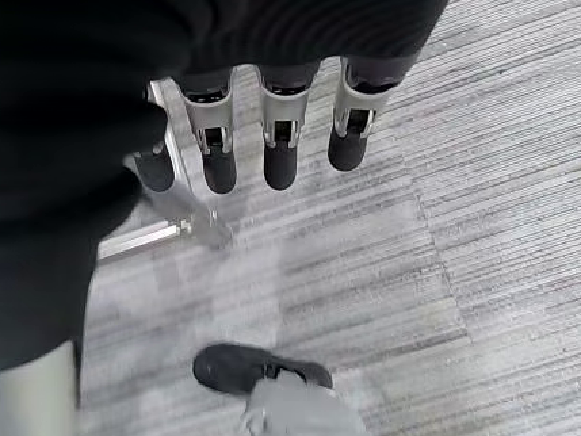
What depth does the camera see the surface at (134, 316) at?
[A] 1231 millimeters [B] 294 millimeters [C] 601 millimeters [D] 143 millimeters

C

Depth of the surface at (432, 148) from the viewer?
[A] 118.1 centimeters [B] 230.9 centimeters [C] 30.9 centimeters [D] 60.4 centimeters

D

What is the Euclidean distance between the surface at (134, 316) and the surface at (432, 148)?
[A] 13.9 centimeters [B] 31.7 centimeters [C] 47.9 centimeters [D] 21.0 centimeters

C

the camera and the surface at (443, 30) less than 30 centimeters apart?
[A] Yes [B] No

B

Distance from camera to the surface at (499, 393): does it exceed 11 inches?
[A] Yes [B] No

A

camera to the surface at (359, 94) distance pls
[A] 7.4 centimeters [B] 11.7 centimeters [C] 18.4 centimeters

B

